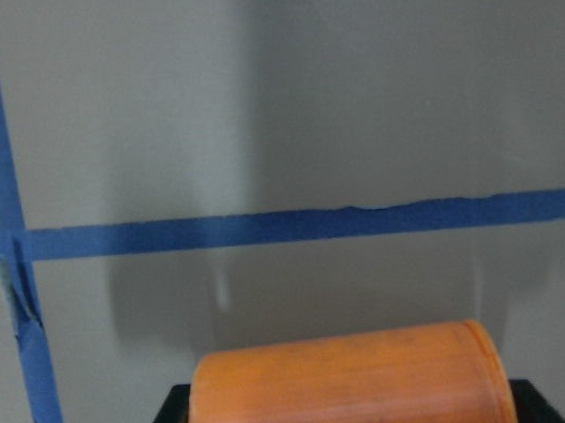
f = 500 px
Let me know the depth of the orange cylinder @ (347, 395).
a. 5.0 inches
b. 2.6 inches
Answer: a.
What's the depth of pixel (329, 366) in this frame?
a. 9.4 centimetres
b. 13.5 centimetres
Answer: b.
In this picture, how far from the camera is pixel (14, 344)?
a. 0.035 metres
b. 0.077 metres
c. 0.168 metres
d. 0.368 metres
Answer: c.
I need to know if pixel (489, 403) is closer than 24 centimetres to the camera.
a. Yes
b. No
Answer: a.
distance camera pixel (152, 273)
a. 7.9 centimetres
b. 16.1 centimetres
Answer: b.
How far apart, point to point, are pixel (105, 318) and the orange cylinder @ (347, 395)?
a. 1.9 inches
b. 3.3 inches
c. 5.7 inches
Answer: b.
